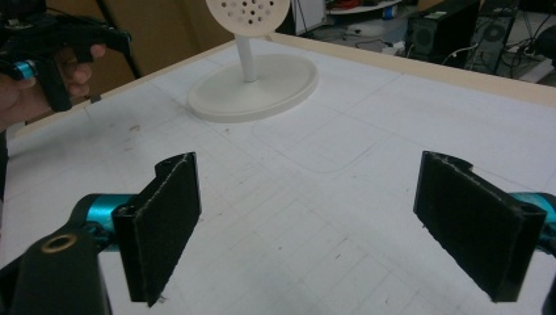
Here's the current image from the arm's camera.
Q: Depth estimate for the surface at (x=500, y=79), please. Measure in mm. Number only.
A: 350
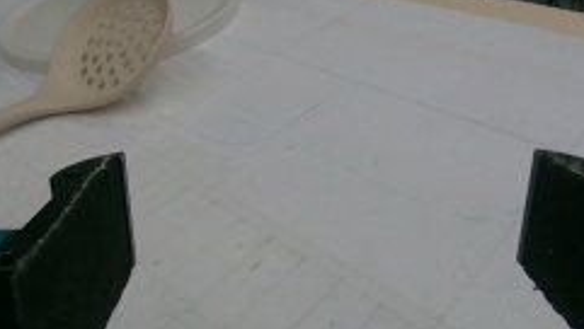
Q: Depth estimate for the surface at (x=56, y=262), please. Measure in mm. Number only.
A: 74
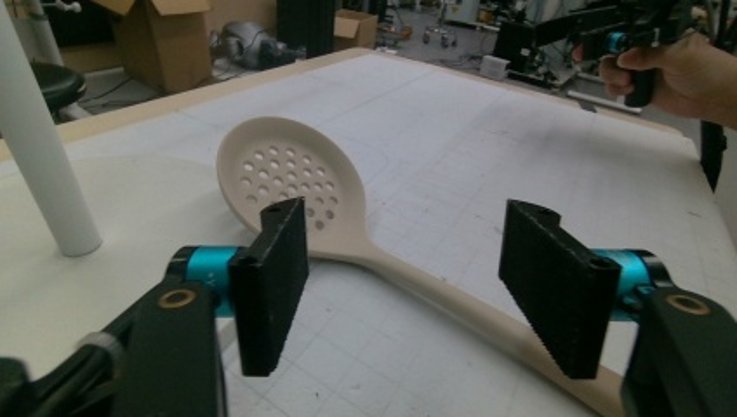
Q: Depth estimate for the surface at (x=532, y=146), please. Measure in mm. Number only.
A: 417
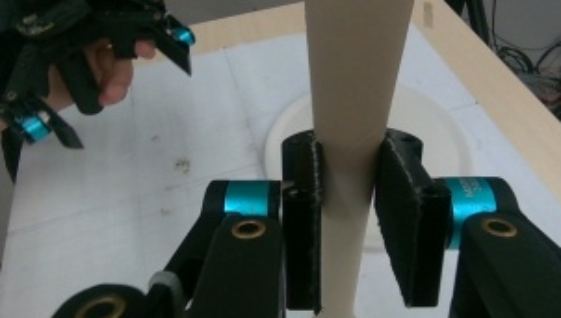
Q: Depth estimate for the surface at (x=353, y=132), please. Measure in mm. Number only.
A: 85
